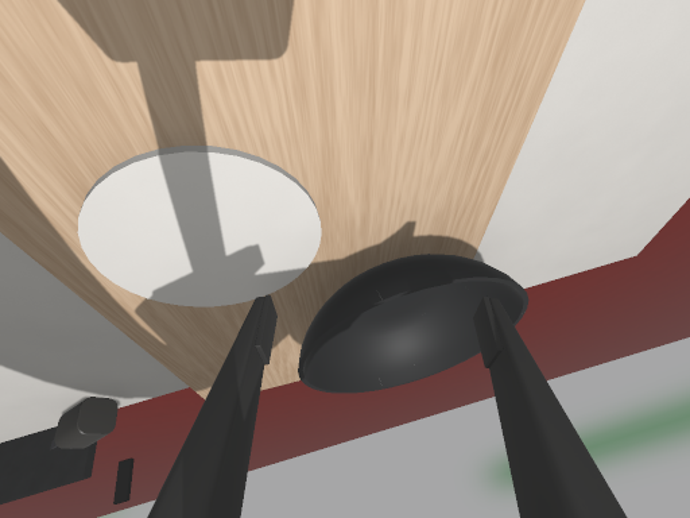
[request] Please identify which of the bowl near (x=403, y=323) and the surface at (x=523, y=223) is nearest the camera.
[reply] The surface at (x=523, y=223).
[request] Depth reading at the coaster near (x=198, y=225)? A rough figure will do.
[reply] About 6 in.
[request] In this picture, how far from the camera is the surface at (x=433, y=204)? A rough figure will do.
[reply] About 7 in.
